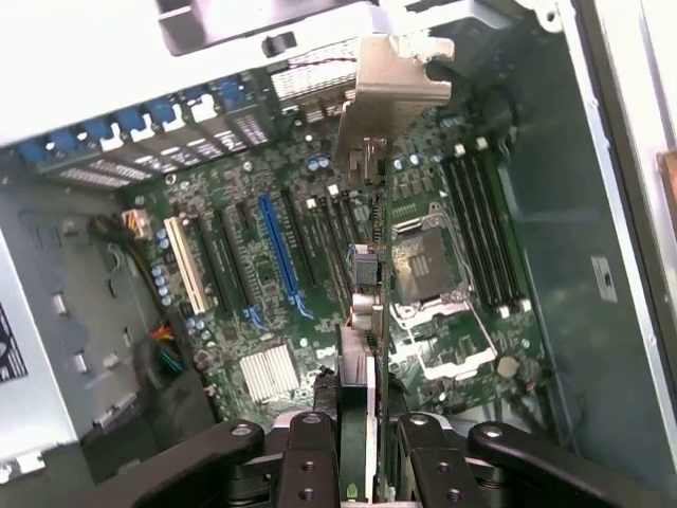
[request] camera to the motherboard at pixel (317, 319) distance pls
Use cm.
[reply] The camera is separated from the motherboard at pixel (317, 319) by 37.5 centimeters.
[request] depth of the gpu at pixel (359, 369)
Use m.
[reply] The z-distance from the camera to the gpu at pixel (359, 369) is 0.134 meters.
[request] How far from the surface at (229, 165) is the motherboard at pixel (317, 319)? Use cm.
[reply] A string stretched from the motherboard at pixel (317, 319) to the surface at (229, 165) would measure 15.7 centimeters.
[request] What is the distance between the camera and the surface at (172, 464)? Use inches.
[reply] The camera sees the surface at (172, 464) at a depth of 3.3 inches.
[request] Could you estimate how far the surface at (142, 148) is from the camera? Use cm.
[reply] The camera is separated from the surface at (142, 148) by 27.7 centimeters.
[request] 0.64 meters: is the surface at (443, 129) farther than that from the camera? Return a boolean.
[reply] false
